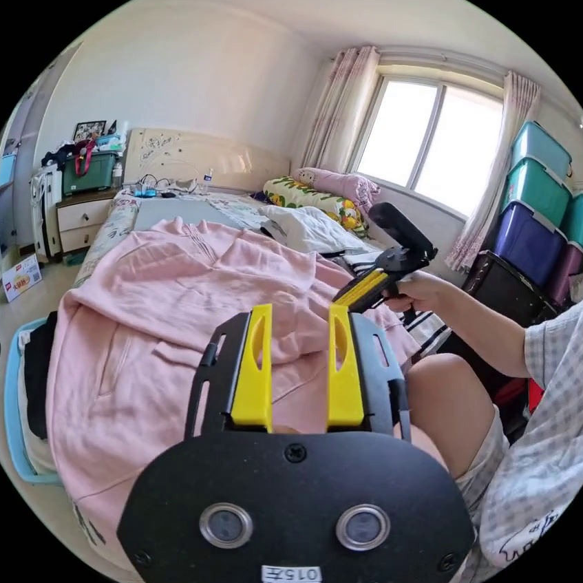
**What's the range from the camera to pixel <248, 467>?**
3.9 cm

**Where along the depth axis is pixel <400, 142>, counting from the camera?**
159.1 cm

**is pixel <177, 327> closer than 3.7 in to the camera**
nope

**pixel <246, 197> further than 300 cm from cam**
nope

